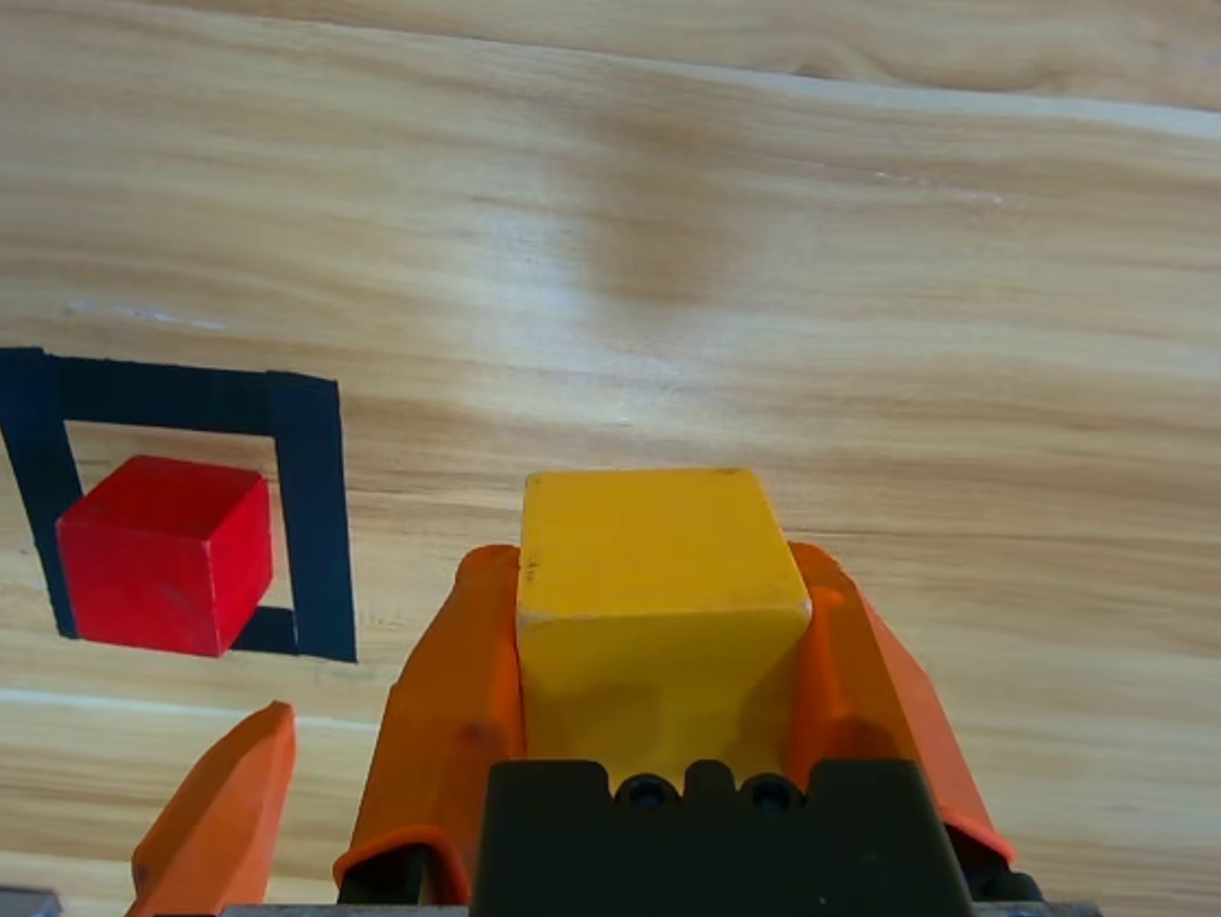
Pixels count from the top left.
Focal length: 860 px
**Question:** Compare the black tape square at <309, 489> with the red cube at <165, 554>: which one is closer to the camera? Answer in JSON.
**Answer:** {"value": "red cube"}

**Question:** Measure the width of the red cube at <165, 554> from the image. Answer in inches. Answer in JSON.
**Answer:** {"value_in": 2.3}

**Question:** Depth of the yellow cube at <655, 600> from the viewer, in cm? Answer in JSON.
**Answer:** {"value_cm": 11.6}

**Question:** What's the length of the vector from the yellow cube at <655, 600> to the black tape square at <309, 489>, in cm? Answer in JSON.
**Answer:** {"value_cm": 17.3}

